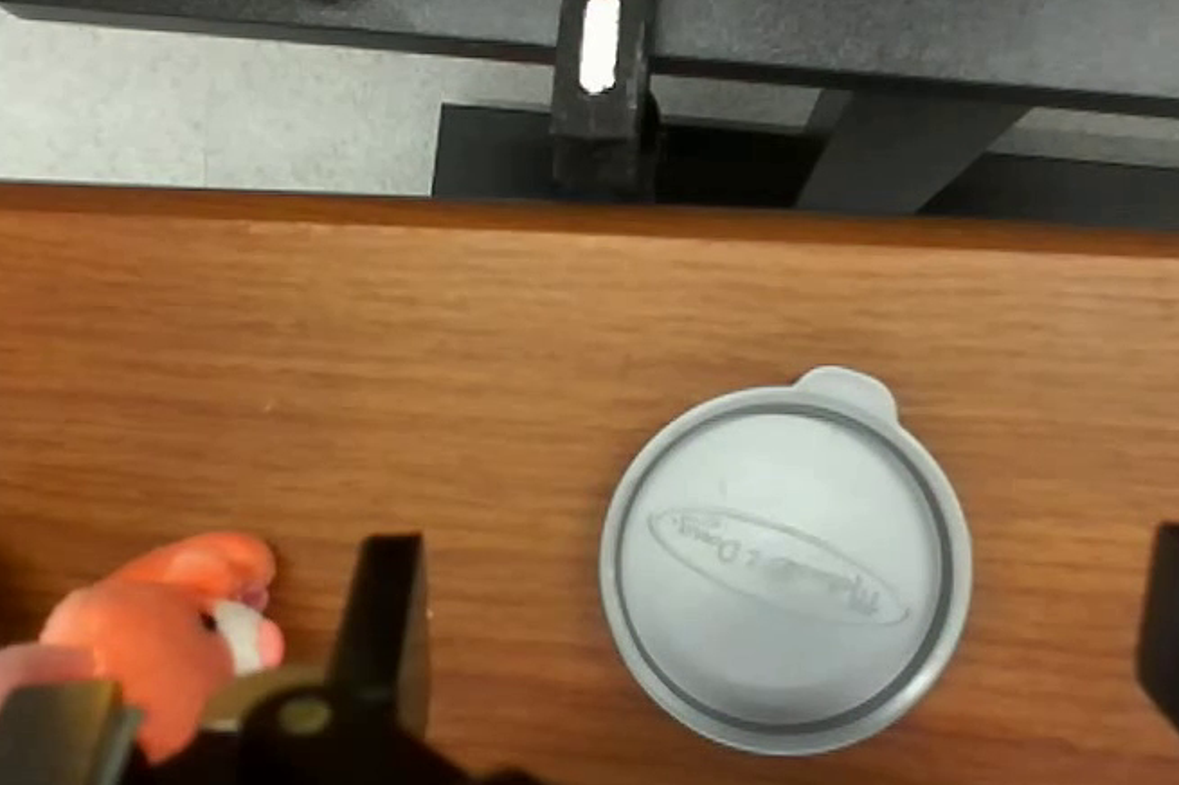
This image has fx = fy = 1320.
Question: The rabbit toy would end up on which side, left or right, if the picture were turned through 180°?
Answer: right

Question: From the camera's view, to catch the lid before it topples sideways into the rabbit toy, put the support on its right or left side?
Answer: left

